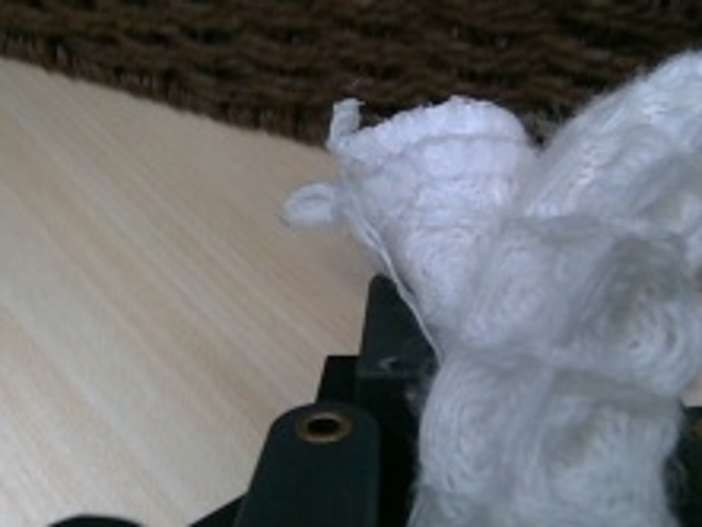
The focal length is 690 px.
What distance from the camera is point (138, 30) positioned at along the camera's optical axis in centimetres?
18.4

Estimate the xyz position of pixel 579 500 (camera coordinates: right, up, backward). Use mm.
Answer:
(21, -22, -62)

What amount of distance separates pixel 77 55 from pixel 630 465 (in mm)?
191

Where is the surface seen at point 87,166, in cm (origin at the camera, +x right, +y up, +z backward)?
(-7.2, 2.7, -19.6)

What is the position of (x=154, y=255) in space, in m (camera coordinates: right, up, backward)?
(-0.049, 0.002, -0.180)

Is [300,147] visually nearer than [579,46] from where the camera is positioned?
No

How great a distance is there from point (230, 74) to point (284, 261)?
2.05 inches

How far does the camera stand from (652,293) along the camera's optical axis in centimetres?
6.7

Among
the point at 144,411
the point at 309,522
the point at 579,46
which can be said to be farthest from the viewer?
the point at 144,411

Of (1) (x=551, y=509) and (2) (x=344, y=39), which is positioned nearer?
(1) (x=551, y=509)

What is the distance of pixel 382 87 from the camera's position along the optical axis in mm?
167

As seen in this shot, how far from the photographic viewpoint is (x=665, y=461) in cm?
6.7

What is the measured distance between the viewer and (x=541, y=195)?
7.1 cm

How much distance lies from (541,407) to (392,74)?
114 mm

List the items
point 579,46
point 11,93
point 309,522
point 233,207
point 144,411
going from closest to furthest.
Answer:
point 309,522 < point 579,46 < point 144,411 < point 233,207 < point 11,93

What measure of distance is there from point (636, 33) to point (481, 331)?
90 millimetres

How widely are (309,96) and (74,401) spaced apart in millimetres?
92

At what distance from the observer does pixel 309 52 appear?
0.167 metres

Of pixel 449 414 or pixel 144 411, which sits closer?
pixel 449 414

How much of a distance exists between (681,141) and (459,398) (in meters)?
0.034

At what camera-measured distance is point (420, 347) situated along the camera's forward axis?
0.085 metres

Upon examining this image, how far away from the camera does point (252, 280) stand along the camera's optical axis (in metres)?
0.174

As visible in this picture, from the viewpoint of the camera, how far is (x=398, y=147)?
0.273 ft
